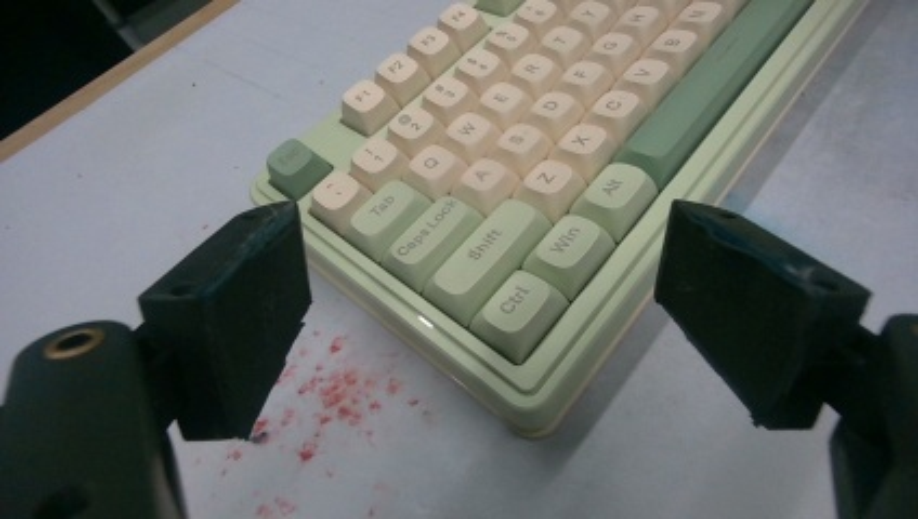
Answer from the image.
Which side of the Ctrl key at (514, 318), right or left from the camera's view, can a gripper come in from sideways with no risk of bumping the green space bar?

left

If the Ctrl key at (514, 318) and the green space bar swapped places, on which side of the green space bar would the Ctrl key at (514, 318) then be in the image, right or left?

right

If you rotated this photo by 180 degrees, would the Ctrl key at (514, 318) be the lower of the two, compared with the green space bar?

no

